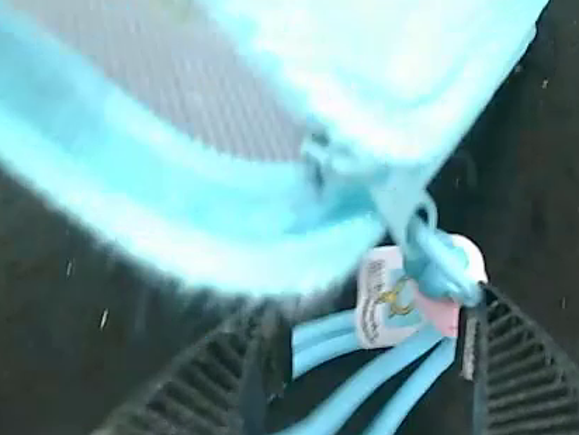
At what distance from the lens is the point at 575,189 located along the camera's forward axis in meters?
0.215

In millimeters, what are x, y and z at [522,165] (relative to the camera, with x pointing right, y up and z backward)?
(81, 18, -216)

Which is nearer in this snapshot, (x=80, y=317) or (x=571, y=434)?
(x=571, y=434)

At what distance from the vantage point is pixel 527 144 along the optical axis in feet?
0.718

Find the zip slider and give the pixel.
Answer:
[322,158]

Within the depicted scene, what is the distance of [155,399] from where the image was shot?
0.334ft

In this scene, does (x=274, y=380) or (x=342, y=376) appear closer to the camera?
(x=274, y=380)

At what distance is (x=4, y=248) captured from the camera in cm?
19.5

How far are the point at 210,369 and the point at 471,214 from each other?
127mm

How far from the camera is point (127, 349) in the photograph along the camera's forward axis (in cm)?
18.8

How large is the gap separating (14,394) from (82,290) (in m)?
0.033

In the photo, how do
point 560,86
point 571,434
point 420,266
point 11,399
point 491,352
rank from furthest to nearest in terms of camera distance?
point 560,86 > point 11,399 > point 420,266 > point 491,352 > point 571,434

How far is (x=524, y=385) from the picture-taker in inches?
3.97

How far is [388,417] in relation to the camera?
0.184 metres

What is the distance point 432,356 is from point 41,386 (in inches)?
4.35

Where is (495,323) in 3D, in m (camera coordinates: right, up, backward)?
(0.039, -0.020, -0.119)

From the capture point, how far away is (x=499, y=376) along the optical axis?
10.4 centimetres

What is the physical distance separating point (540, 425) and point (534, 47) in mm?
176
